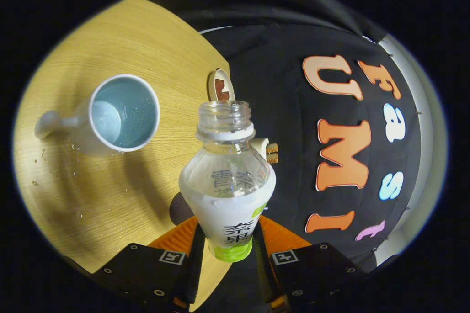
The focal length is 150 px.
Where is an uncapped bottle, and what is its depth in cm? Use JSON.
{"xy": [228, 185], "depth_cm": 7.6}
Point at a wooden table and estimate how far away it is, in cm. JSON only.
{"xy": [107, 203], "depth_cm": 15.9}
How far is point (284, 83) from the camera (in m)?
0.582
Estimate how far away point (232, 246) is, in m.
0.111
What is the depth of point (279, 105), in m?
0.599
